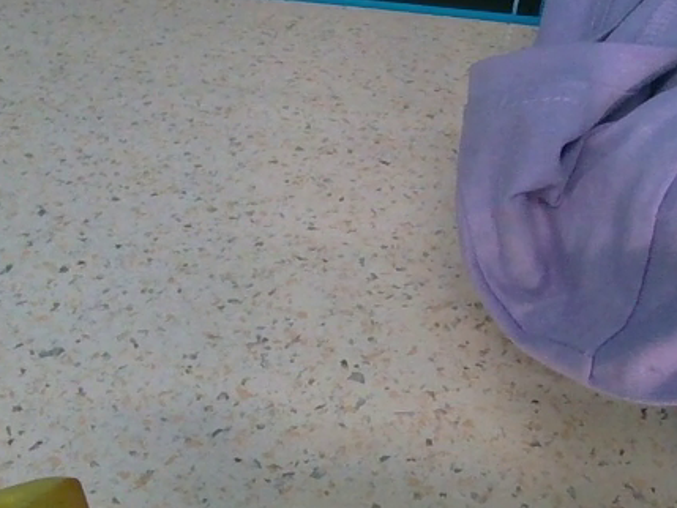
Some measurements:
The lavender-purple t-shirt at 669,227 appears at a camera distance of 14.7cm.
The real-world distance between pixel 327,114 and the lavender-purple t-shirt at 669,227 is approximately 19.8cm.
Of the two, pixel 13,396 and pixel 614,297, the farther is pixel 13,396.
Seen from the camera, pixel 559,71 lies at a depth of 17.4cm.
